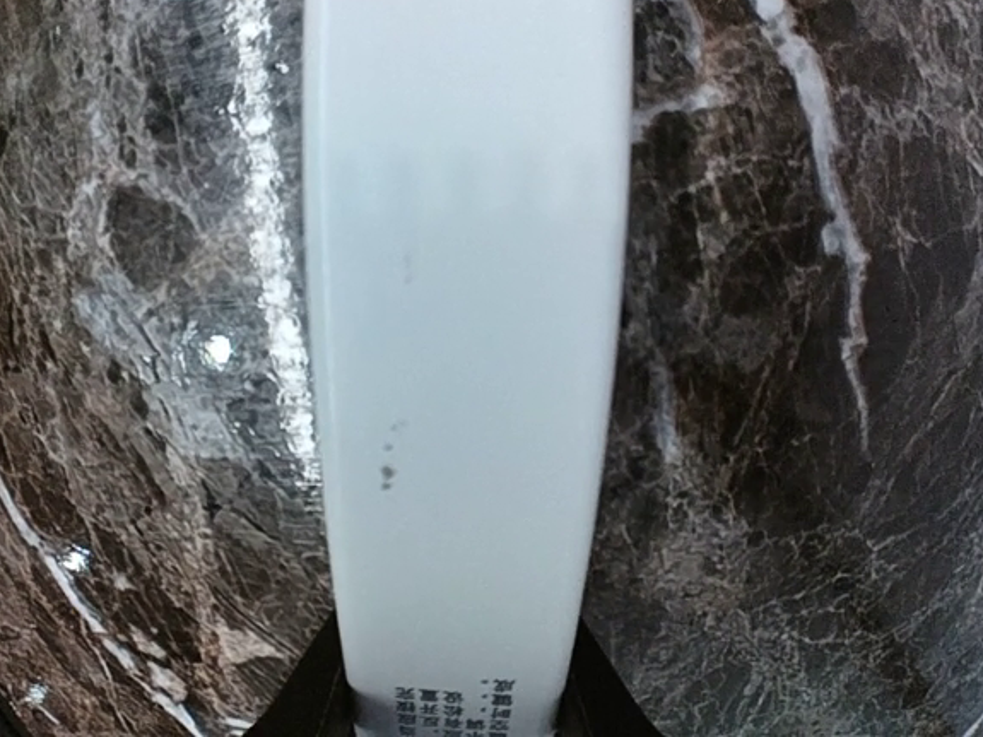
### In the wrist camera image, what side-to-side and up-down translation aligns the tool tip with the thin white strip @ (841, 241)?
55 millimeters to the right, 68 millimeters up

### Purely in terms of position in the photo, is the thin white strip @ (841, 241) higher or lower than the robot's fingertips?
higher

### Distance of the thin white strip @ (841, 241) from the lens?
70 millimeters

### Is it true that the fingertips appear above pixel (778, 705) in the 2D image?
yes

